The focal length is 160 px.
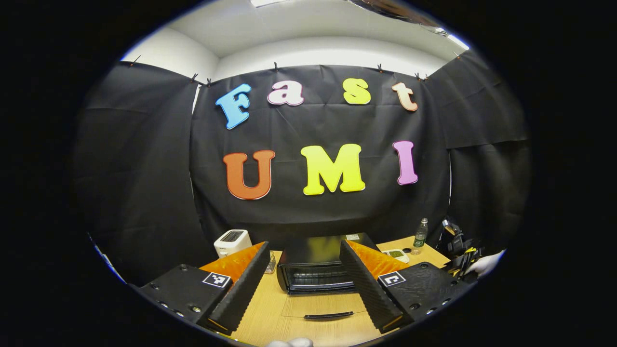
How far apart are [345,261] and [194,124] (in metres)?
1.09

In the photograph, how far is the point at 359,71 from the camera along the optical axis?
760 mm

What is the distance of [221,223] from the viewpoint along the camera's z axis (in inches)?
30.28

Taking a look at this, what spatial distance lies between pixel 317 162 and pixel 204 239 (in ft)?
2.82

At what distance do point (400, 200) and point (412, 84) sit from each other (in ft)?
3.14

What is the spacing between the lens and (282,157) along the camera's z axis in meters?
0.77

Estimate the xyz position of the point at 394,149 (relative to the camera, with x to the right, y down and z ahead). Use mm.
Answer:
(478, -171, 729)

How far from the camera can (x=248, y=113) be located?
2.508 ft

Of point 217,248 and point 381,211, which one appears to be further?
point 381,211

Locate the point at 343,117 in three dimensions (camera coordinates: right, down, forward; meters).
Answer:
(0.207, -0.374, 0.770)

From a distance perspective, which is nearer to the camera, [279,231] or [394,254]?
[394,254]

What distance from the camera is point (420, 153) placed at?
72.1 centimetres

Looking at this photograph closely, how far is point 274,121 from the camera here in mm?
765

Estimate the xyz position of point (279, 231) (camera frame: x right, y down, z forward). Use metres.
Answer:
(-0.134, 0.313, 0.730)

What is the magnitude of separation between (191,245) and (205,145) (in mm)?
675

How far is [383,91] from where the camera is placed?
0.76 m

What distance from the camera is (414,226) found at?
2.366 ft

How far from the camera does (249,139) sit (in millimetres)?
767

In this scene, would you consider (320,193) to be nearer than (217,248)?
No

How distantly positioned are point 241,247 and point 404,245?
0.77 metres

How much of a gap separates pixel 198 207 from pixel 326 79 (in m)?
1.18
